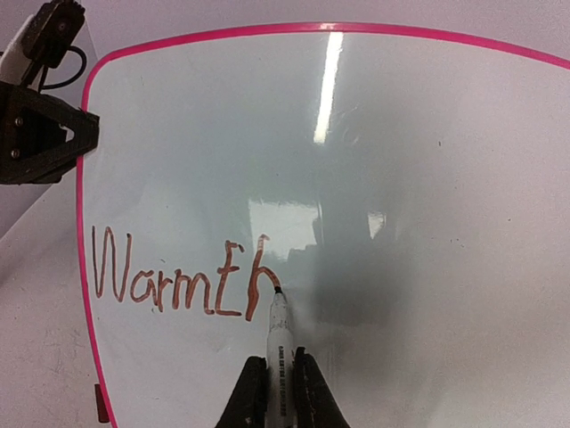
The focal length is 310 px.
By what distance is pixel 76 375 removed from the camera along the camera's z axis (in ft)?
0.871

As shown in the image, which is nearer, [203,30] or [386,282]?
[386,282]

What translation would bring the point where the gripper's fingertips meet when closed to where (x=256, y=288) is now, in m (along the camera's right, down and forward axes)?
(-0.013, -0.015, 0.058)

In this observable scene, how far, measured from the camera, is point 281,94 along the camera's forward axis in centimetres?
14.0

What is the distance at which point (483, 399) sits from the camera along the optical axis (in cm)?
13.4

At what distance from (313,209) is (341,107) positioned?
5.0cm

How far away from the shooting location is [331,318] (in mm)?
146

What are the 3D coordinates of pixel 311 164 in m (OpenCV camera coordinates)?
(0.015, -0.024, 0.141)

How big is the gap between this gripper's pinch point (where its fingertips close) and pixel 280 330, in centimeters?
1.7

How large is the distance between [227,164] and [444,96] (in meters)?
0.112

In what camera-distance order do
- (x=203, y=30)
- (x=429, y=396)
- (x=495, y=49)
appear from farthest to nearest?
(x=203, y=30) > (x=429, y=396) > (x=495, y=49)

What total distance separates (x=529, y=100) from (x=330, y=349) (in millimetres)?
169

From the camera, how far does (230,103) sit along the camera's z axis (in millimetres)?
145

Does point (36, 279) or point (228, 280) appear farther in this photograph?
point (36, 279)

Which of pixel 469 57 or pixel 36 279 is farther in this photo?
pixel 36 279

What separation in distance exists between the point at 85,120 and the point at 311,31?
0.456ft

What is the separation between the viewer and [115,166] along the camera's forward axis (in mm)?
162

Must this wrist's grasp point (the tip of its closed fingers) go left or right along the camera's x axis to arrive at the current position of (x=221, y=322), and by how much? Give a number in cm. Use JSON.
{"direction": "left", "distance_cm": 3.3}

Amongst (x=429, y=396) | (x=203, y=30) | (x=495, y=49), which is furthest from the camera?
(x=203, y=30)

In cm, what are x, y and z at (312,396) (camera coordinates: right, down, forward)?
(0.8, 4.5, 6.7)

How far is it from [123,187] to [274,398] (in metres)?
0.140

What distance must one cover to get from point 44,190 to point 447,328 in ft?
2.583

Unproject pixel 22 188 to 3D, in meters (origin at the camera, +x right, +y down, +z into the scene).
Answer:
(-0.569, -0.062, 0.520)

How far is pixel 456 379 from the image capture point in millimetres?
136

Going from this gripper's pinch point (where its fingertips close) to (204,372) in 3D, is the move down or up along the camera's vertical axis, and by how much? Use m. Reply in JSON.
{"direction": "down", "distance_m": 0.041}

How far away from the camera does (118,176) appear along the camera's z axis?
0.162 metres

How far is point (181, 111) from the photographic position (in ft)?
0.494
